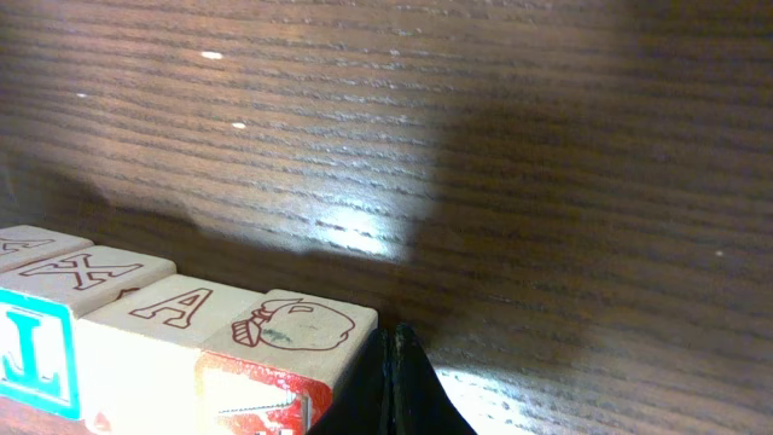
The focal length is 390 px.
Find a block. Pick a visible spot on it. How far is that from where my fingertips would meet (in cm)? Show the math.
Where the fingertips would meet: at (382, 359), depth ~ 9.5 cm
Block: at (272, 364), depth ~ 7.3 cm
Ahead = object depth - fingertip depth = 7.3 - 9.5 = -2.2 cm
Right of the fingertips ~ -2.1 cm
Down from the fingertips ~ -0.7 cm
Straight-line distance = sqrt(ahead**2 + right**2 + down**2) = sqrt((-2.2)**2 + (-2.1)**2 + (-0.7)**2) = 3.1 cm
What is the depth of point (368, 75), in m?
0.085
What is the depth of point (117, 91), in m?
0.103
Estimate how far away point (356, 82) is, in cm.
8.7
